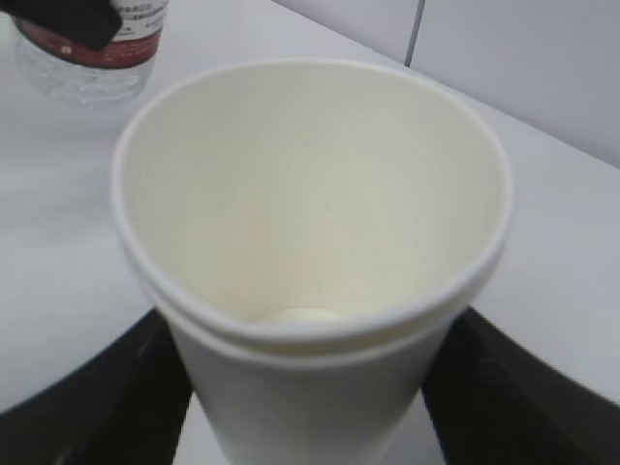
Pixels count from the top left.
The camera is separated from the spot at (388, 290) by 0.129 m.
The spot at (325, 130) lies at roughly 0.116 m from the camera.
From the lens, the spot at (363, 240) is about 0.131 m away.
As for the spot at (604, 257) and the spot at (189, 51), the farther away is the spot at (189, 51).
